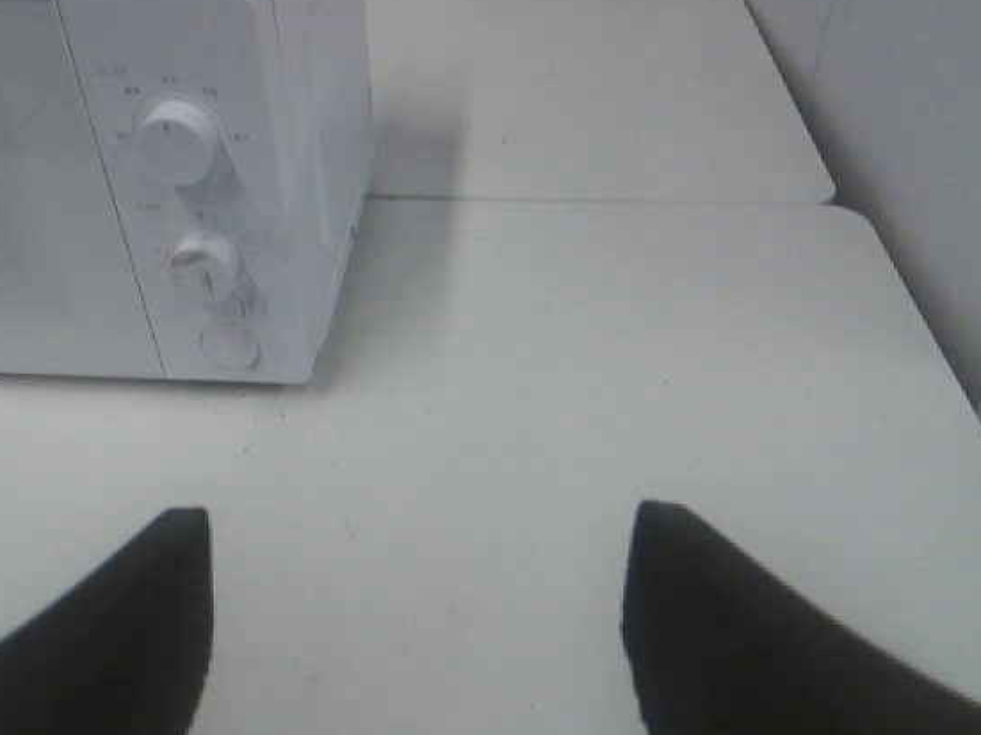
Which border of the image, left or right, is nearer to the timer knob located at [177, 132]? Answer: left
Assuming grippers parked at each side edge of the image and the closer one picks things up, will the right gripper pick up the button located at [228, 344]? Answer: no
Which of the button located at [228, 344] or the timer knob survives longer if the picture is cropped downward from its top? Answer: the button
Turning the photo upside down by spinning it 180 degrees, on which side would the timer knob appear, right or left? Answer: right
